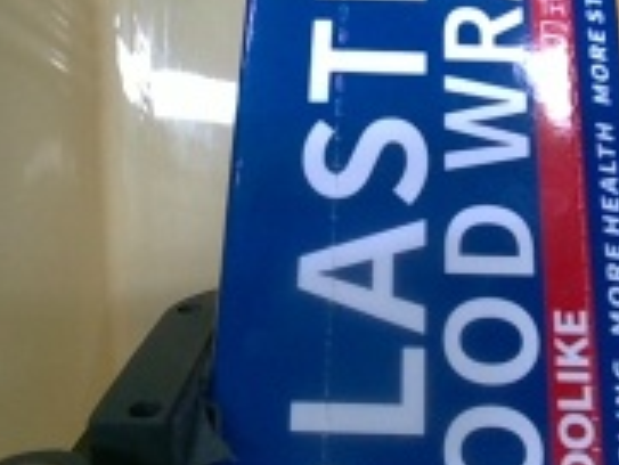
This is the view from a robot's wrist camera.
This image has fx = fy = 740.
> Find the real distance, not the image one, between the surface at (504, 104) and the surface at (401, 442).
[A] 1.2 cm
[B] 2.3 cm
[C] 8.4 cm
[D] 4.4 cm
D
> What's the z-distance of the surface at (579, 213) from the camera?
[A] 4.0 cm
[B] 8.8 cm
B
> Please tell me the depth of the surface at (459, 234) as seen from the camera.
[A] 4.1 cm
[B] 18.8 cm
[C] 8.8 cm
C
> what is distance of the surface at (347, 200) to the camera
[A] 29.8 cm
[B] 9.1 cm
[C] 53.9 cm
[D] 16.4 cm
B
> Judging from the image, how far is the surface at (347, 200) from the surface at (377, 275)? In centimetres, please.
1.0 cm
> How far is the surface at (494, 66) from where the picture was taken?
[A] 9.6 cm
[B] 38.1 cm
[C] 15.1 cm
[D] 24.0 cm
A
